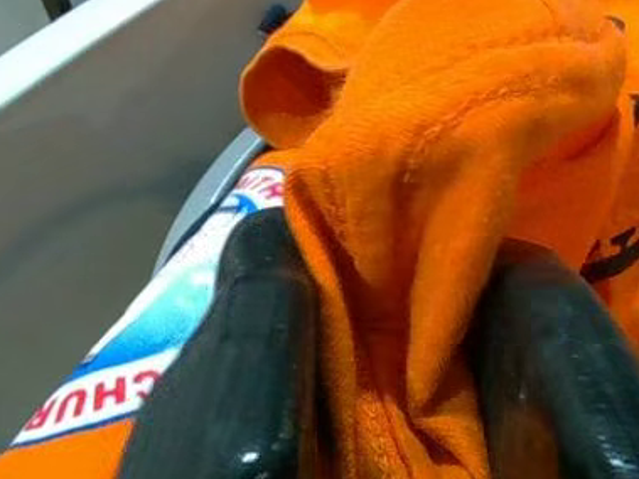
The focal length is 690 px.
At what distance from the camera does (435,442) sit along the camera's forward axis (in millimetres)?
77

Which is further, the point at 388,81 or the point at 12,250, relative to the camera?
the point at 12,250

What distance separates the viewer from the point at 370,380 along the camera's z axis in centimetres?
7.9

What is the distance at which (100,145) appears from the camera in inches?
11.10

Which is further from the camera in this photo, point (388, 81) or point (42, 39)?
point (42, 39)

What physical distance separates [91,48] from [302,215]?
221mm

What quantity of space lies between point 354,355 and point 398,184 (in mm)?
21

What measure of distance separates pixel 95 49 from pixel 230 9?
0.067m

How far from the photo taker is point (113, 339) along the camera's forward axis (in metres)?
0.140

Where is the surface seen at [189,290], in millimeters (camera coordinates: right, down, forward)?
(-27, 11, 143)

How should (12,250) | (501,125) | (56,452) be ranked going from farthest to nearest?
(12,250), (56,452), (501,125)

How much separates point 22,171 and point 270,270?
0.222m

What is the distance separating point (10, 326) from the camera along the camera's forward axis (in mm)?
280

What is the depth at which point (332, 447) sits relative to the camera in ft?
0.239

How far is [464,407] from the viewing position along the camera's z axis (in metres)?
0.078

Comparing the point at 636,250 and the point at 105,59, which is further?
the point at 105,59

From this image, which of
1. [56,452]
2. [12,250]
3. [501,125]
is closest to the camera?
[501,125]

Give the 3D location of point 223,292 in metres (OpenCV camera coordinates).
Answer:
(-0.010, 0.005, 0.072)

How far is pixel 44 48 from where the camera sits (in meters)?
0.269

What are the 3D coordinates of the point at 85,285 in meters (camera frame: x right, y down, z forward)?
(-0.101, 0.020, 0.298)

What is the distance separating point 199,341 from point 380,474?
0.024 m

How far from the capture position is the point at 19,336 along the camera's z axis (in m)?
0.283

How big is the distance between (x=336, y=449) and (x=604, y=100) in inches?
2.10
